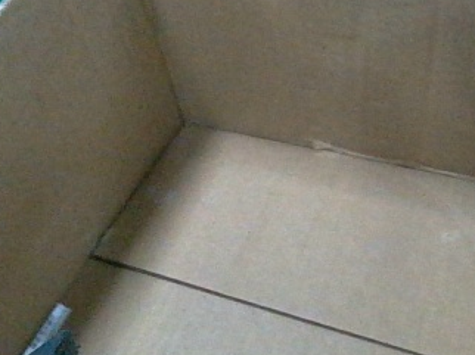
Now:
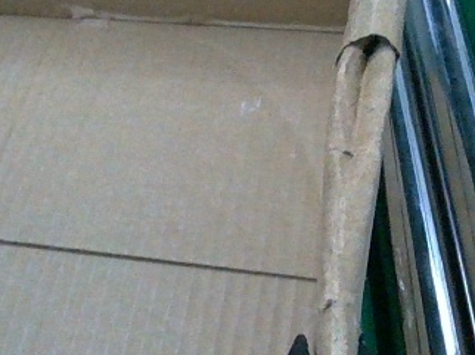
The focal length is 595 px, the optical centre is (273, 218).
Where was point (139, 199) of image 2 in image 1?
[364, 292]
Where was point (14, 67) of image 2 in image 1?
[264, 179]
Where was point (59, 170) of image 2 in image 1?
[301, 261]
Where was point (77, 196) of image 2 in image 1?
[315, 283]
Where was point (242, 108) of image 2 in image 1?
[444, 232]
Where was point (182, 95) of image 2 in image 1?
[396, 216]
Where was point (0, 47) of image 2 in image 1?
[254, 163]
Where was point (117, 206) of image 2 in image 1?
[346, 295]
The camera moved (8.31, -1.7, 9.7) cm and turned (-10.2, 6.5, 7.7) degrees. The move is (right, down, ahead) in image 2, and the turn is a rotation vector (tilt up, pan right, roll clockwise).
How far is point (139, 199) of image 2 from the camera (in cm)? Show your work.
In image 1: (364, 292)
Lens distortion: small
With the camera's turn undone = (364, 292) rotated by (10.2, -6.5, -7.7) degrees = (297, 177)
Disparity in x = 297 − 139 = 158 px
Pixels from centre = 297 − 273 = 24 px
Depth = (focal length × move right − pixels from centre × move ahead) ÷ disparity = (595 × 8.31 − 24 × 9.7) ÷ 158 = (4944.45 − 232.8) ÷ 158 = 4711.65 ÷ 158 = 29.8 cm
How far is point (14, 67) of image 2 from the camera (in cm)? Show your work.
In image 1: (264, 179)
Lens distortion: small
With the camera's turn undone = (264, 179) rotated by (10.2, -6.5, -7.7) degrees = (182, 76)
Disparity in x = 182 − 14 = 168 px
Pixels from centre = 182 − 273 = -91 px
Depth = (focal length × move right − pixels from centre × move ahead) ÷ disparity = (595 × 8.31 − (-91) × 9.7) ÷ 168 = (4944.45 − (-882.7)) ÷ 168 = 5827.15 ÷ 168 = 34.7 cm
